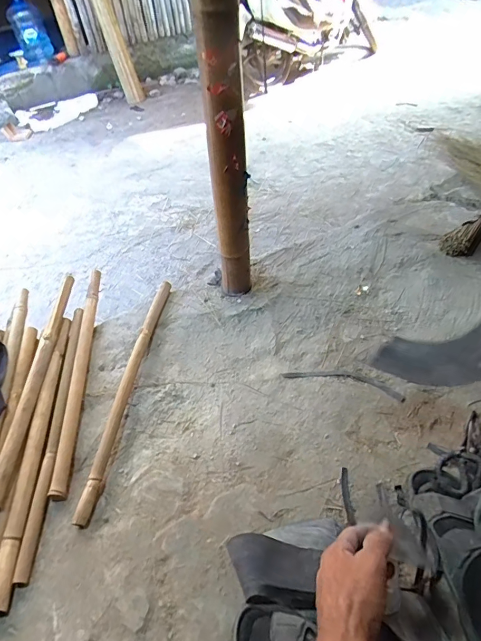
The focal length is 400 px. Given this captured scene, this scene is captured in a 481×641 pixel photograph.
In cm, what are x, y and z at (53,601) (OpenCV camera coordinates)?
(-31.6, 47.4, 66.9)

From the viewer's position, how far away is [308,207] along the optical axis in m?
2.103

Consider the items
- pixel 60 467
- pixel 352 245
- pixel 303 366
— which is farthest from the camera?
pixel 352 245

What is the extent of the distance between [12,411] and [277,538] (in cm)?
62.4

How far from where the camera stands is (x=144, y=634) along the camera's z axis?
2.032ft

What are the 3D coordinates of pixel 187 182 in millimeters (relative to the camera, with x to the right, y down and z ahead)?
(-352, -915, 2635)

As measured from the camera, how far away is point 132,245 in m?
2.030

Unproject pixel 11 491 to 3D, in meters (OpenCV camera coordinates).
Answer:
(-0.448, 0.333, 0.777)

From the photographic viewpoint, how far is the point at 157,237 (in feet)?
6.818

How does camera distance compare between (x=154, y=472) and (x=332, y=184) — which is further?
(x=332, y=184)

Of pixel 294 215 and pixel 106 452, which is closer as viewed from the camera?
pixel 106 452

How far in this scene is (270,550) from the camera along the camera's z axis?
643 millimetres

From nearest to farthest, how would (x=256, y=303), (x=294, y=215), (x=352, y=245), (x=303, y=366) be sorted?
(x=303, y=366) → (x=256, y=303) → (x=352, y=245) → (x=294, y=215)

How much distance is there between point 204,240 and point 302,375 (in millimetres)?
1206

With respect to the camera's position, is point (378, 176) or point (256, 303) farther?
point (378, 176)

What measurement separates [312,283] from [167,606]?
838 mm

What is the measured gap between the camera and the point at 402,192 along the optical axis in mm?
2133

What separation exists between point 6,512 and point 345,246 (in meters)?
1.102

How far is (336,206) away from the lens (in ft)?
6.790

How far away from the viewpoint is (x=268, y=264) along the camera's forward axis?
123.0cm

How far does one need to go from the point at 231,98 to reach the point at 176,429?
0.694 meters

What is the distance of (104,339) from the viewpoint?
1082mm

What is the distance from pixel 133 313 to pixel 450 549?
90.3cm
